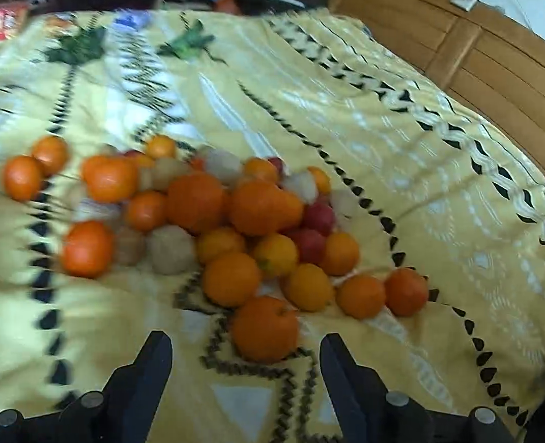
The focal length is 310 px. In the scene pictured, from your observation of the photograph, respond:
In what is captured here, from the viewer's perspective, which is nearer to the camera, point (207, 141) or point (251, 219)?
point (251, 219)

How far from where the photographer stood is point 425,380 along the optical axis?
0.185 m

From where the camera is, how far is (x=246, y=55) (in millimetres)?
731

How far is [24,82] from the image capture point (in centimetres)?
33.2

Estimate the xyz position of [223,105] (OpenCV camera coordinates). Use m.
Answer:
(-0.069, -0.173, 0.437)

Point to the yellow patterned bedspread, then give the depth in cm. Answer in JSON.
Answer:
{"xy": [428, 205], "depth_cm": 35.0}

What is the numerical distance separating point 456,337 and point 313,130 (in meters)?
0.347

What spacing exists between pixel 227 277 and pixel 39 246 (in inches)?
5.23

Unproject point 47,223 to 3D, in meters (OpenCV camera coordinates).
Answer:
(-0.164, -0.004, 0.187)

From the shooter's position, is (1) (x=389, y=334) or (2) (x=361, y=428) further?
(1) (x=389, y=334)

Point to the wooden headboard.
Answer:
(529, 88)

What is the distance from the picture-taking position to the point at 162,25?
821 millimetres

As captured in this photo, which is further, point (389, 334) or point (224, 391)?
point (389, 334)

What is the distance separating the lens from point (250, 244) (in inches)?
8.79

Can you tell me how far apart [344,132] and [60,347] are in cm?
48.4

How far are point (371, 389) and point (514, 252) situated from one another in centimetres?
37.0

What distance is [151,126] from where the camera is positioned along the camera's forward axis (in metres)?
0.323

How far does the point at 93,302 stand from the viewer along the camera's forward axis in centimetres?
15.7

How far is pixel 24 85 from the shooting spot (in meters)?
0.324
